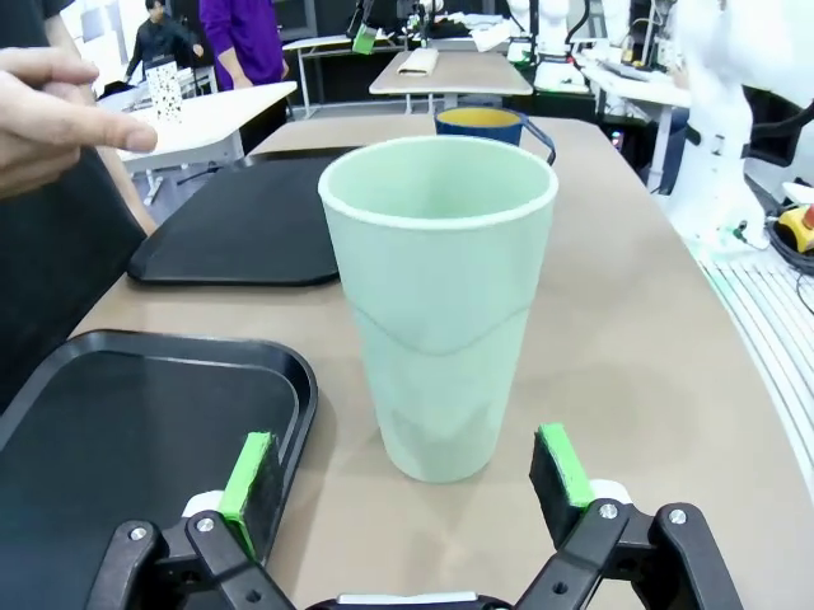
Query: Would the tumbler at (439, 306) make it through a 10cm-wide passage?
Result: Yes.
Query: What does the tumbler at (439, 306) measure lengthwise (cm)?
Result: Probably 14.6cm.
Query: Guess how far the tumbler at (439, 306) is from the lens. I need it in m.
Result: About 0.151m.
